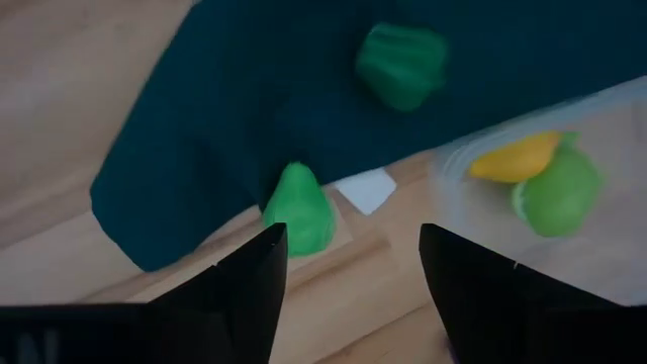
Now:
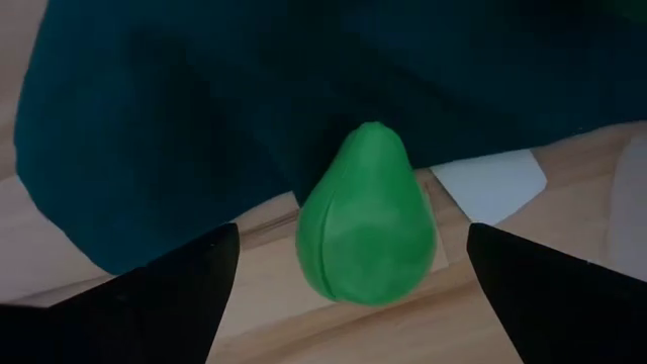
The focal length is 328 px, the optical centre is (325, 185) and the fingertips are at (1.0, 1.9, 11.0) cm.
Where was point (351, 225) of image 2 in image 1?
[290, 218]
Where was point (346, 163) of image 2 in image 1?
[284, 185]
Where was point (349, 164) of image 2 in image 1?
[285, 185]
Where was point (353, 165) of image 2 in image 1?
[287, 186]
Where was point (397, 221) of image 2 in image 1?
[312, 212]
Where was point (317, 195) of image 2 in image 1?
[271, 205]
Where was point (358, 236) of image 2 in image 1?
[295, 223]
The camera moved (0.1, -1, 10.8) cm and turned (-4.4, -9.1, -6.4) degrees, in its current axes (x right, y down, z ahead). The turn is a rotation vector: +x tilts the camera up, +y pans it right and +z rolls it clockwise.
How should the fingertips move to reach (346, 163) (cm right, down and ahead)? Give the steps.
In image 1: (284, 185)
Lens distortion: small
With the camera's turn undone = (284, 185) rotated by (4.4, 9.1, 6.4) degrees = (338, 158)
Shift in x = 338 - 346 = -8 px, too small to triangulate
Depth by eye ~ 10.8 cm
Right of the camera = (x - centre x) * depth / focal length = (346 - 325) * 10.8 / 328 = 0.7 cm
Down from the camera = (y - centre y) * depth / focal length = (163 - 185) * 10.8 / 328 = -0.7 cm
From the fingertips = (right, down, depth) - fingertips = (0.7, -0.7, 10.8) - (1.0, 1.9, 11.0) = (-0.3, -2.6, -0.2) cm
If I closed now, would that point be between the fingertips? no
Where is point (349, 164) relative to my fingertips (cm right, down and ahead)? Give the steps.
In image 1: (285, 185)
Lens distortion: small, but the shift is too small to rely on once the turn is undone
Depth by eye ~ 10.7 cm
Right of the camera = (x - centre x) * depth / focal length = (349 - 325) * 10.7 / 328 = 0.8 cm
Down from the camera = (y - centre y) * depth / focal length = (164 - 185) * 10.7 / 328 = -0.7 cm
From the fingertips = (right, down, depth) - fingertips = (0.8, -0.7, 10.7) - (1.0, 1.9, 11.0) = (-0.2, -2.6, -0.3) cm
If I closed now, would that point be between the fingertips? no
